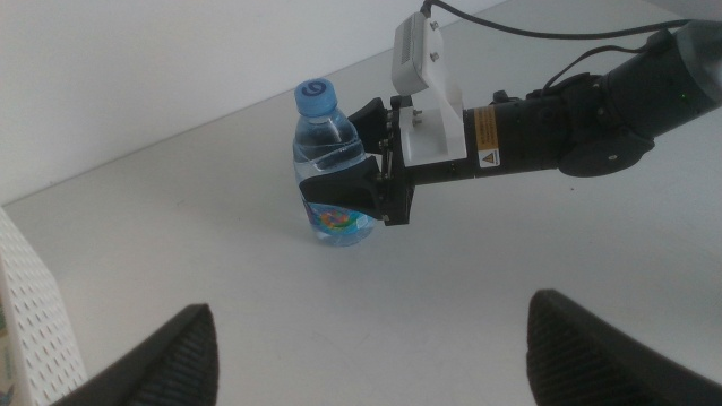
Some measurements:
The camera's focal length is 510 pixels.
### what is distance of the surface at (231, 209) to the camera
21.5 inches

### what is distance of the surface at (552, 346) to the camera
4.1 inches

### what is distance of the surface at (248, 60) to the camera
24.6 inches

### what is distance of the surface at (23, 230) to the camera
22.1 inches

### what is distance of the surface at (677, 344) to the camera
15.4 inches

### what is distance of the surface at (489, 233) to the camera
19.1 inches

